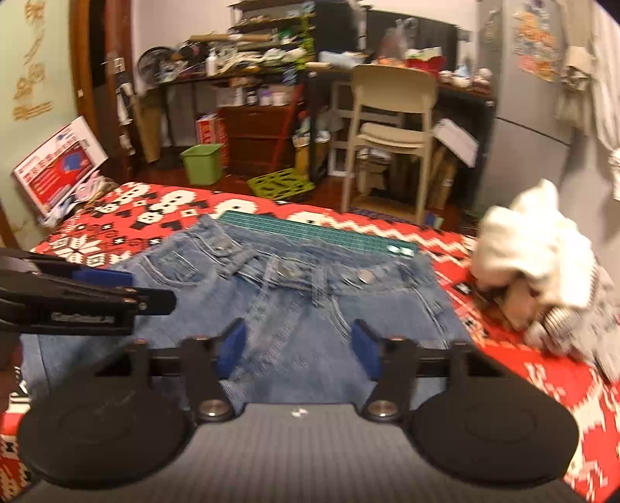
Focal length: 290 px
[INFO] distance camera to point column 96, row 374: 2.4 inches
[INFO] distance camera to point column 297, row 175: 66.3 inches
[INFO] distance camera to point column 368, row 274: 12.2 inches
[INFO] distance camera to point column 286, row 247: 14.2 inches
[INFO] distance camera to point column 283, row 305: 10.6 inches
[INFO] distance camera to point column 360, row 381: 8.2 inches
